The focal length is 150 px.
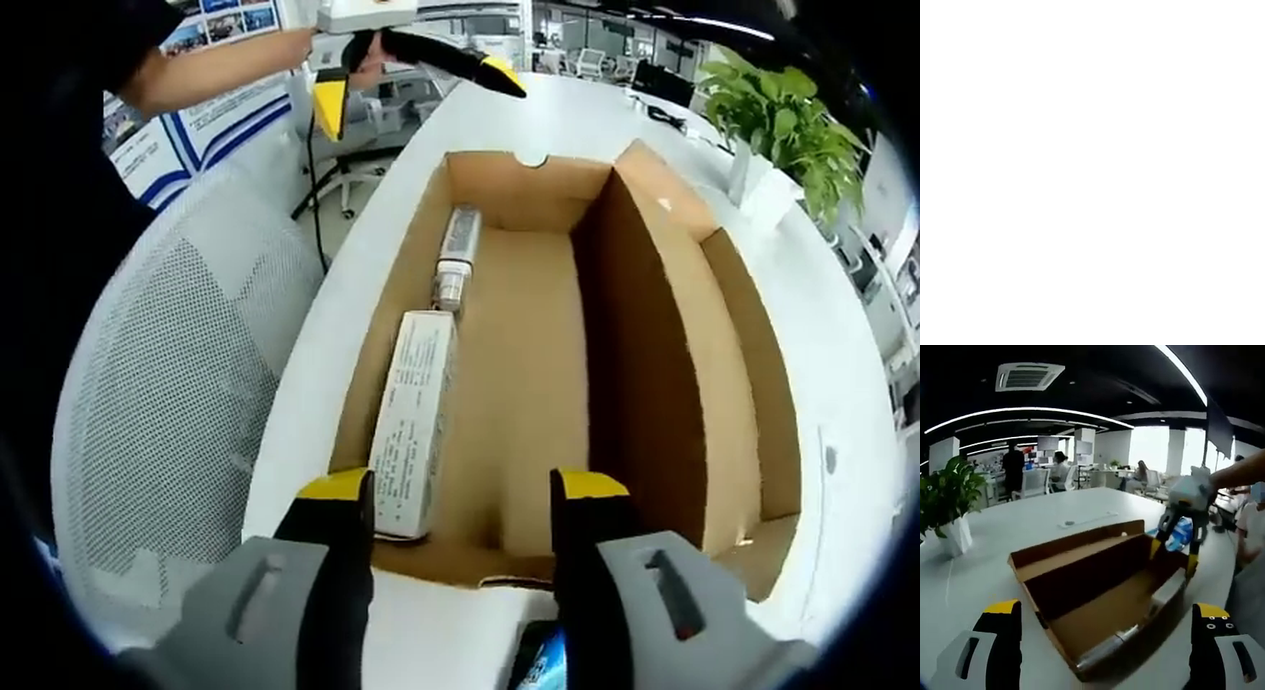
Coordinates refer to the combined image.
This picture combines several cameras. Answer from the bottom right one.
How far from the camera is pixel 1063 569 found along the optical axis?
0.241 m

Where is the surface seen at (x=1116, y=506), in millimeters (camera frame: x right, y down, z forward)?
(135, -59, 854)

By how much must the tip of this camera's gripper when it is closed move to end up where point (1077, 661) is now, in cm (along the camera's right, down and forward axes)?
(-3.6, 12.2, 1.4)

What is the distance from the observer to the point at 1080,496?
3.488ft

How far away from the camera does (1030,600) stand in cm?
17.0

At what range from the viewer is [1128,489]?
12.493 feet

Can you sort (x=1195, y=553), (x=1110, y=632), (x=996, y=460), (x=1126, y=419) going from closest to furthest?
(x=1110, y=632)
(x=1195, y=553)
(x=1126, y=419)
(x=996, y=460)

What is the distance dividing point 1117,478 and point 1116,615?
3.964m

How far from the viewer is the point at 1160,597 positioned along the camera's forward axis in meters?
0.200

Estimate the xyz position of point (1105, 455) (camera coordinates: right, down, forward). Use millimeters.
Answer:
(494, -2561, 5874)

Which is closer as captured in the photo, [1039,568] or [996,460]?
[1039,568]

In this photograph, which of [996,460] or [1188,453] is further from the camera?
[996,460]

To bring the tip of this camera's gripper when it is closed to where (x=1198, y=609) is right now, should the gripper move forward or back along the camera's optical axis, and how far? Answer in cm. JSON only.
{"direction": "back", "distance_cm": 4.6}

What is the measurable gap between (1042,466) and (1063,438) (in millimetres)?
3774

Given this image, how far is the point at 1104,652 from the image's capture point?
0.144m

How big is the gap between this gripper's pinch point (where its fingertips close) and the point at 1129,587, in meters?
0.218

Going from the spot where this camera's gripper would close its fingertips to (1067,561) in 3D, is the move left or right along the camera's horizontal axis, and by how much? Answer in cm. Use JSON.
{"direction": "left", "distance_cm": 5.4}

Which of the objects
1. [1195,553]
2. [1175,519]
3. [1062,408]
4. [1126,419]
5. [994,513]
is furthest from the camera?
[1126,419]

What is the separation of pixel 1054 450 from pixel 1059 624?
136.51 inches

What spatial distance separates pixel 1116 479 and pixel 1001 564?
3904 millimetres

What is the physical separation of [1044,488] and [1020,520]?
171.4 cm

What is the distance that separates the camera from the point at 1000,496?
2.587 meters

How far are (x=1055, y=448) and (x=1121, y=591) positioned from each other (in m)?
3.429

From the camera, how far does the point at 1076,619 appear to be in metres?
0.228

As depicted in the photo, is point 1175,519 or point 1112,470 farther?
point 1112,470

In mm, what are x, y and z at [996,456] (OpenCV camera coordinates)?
(-3950, -2597, 4964)

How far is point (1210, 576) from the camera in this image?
1.020 ft
